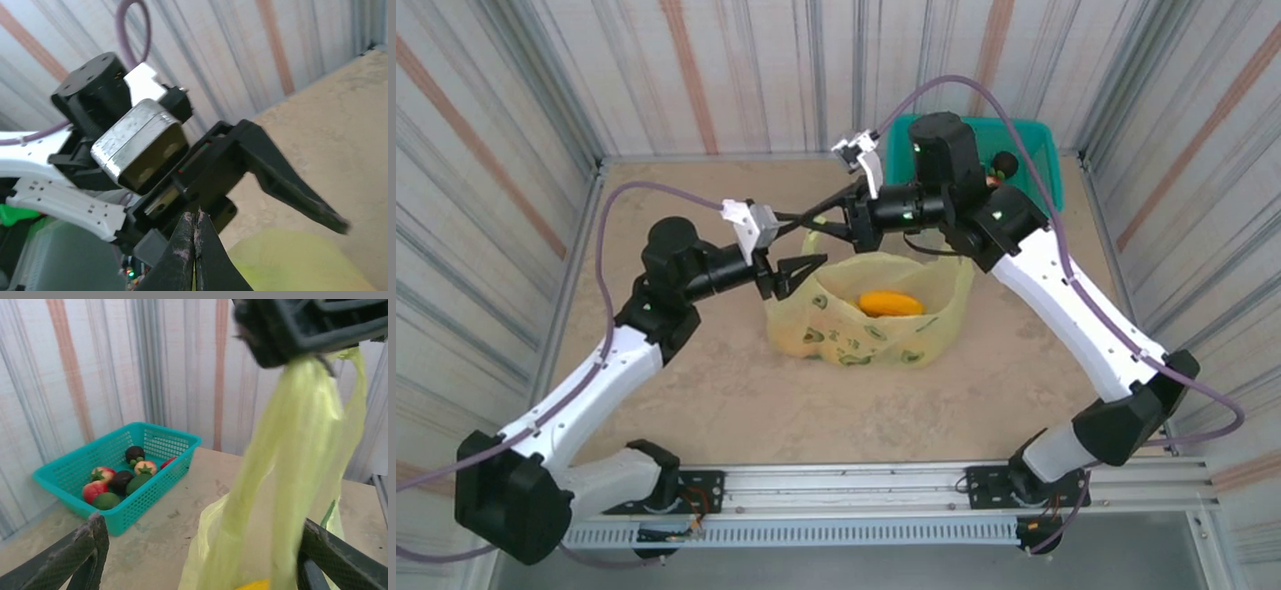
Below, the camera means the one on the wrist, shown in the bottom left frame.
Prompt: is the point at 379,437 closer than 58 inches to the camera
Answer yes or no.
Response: Yes.

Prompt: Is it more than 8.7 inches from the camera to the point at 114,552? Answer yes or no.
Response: Yes.

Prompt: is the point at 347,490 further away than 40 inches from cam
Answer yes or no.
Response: No.

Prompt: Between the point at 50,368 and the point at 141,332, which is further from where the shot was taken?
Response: I'd go with the point at 141,332.

